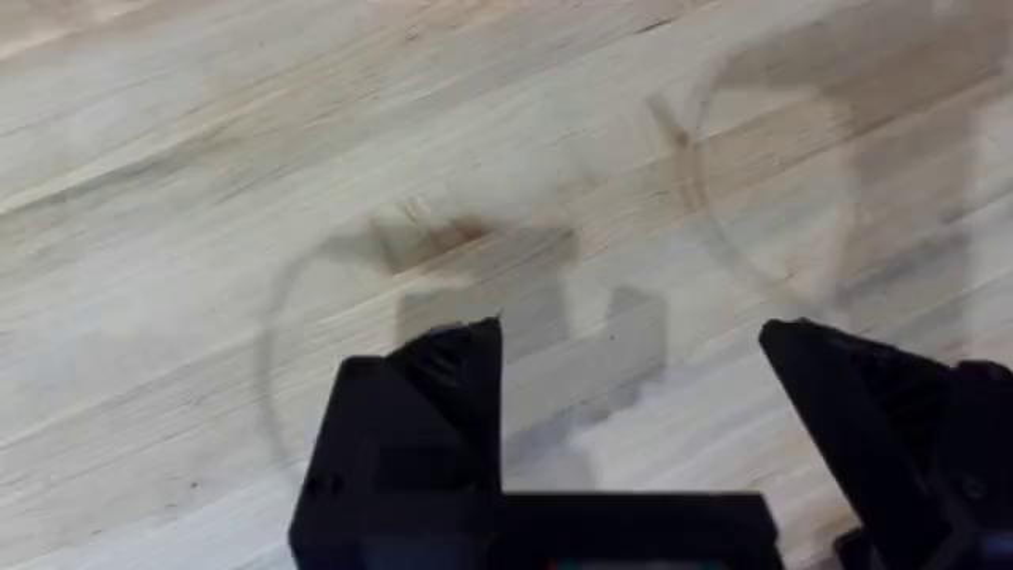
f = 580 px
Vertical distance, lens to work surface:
0.410 m
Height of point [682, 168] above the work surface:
0.000 m
